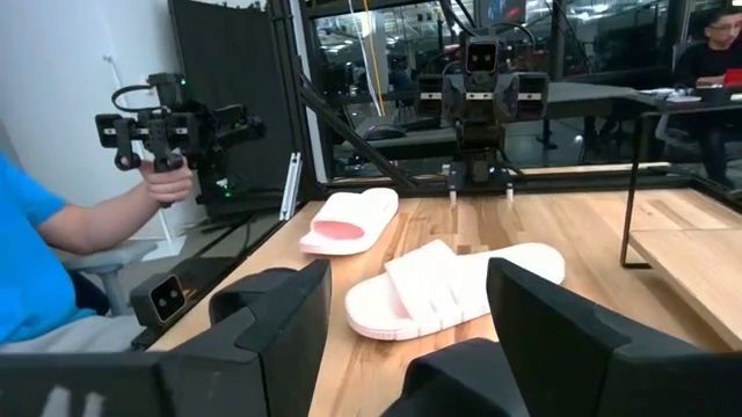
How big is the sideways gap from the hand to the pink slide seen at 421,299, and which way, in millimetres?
right 29 millimetres
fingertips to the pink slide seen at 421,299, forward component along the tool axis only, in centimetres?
20.8 centimetres
